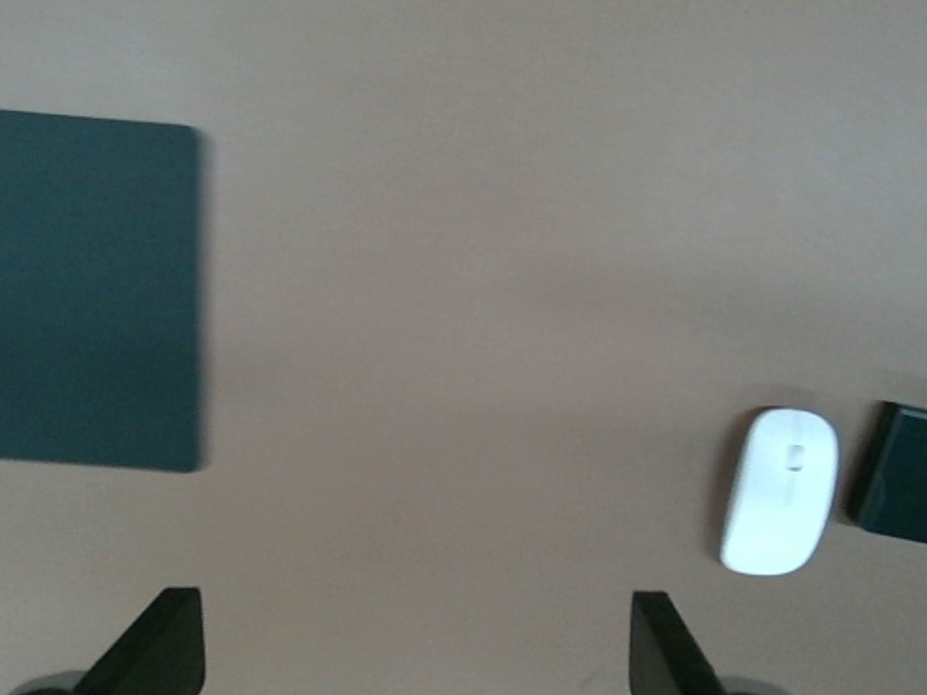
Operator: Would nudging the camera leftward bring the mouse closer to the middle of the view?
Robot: no
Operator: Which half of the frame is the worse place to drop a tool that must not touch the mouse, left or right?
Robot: right
